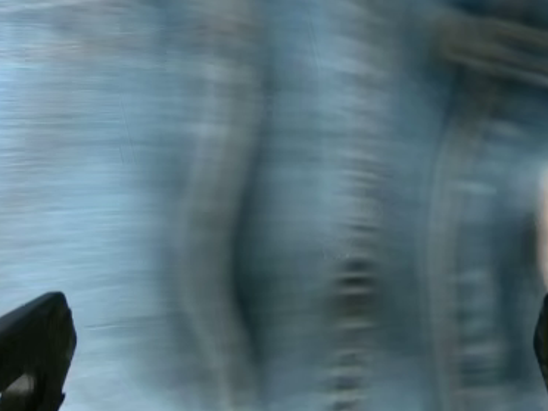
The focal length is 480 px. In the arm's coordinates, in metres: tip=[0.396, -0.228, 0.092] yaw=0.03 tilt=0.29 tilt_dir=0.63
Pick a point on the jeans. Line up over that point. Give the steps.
Jeans: at (211, 115)
Spot straight below the gripper: (246, 163)
Error right in the picture ≈ -0.012 m
Error up in the picture ≈ 0.019 m
Picture right, in the arm's axes = (cos(yaw), sin(yaw)) = (cos(0.03), sin(0.03)) = (1.000, 0.030)
Picture up, in the arm's axes = (-sin(yaw), cos(yaw)) = (-0.030, 1.000)
Move = error right · picture right + error up · picture up = -0.012 · (1.000, 0.030) + 0.019 · (-0.030, 1.000) = (-0.013, 0.019) m
Goal = tip + move = (0.396, -0.228) + (-0.013, 0.019) = (0.383, -0.209) m
Distance to move = √((-0.013)² + 0.019²) = 0.023 m
Already lined up (within 0.02 m)? 0.023 ≥ 0.02, so no
